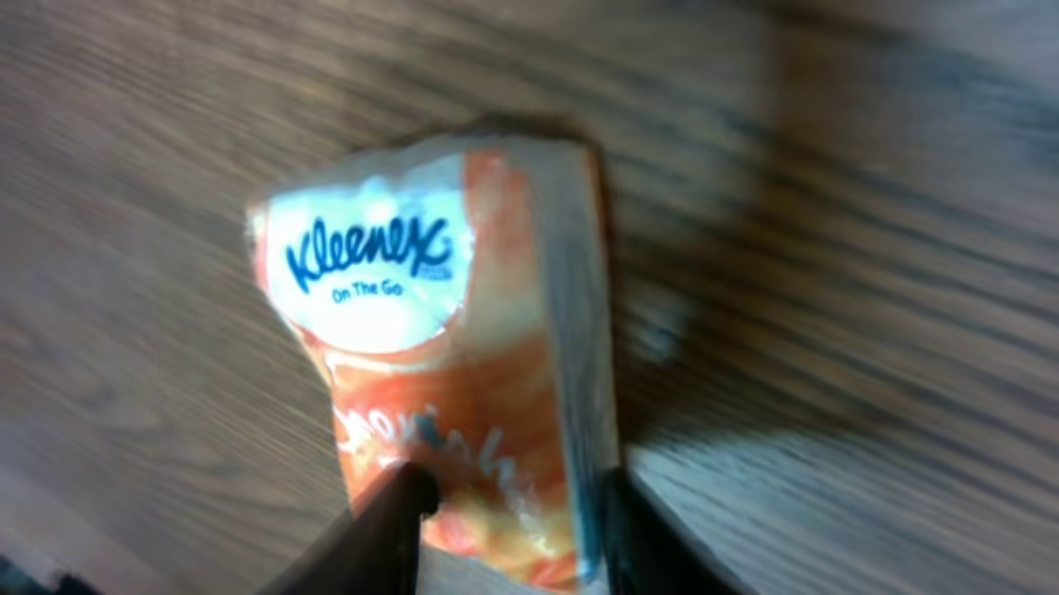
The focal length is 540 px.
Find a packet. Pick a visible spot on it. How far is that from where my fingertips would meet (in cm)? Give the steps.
Where the fingertips would meet: at (523, 492), depth ≈ 9.5 cm
Packet: at (427, 248), depth ≈ 6.8 cm
Forward = object depth - fingertip depth = 6.8 - 9.5 = -2.7 cm
Right of the fingertips ≈ -1.2 cm
Down from the fingertips ≈ -4.1 cm
Total distance = sqrt(forward^2 + right^2 + down^2) = sqrt((-2.7)^2 + (-1.2)^2 + (-4.1)^2) = 5.1 cm
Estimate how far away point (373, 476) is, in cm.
8.9
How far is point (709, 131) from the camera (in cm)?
7.6
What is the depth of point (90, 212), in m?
0.150
